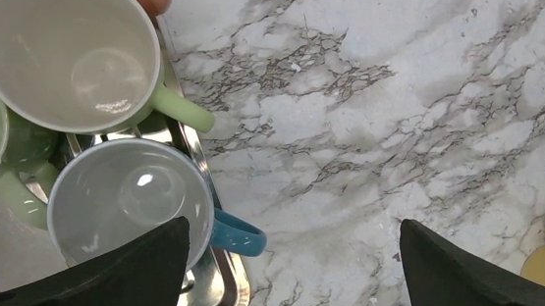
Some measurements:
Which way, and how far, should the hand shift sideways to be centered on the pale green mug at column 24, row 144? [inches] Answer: Close to 6.1 inches to the left.
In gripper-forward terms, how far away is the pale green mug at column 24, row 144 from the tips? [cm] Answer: Roughly 7.2 centimeters.
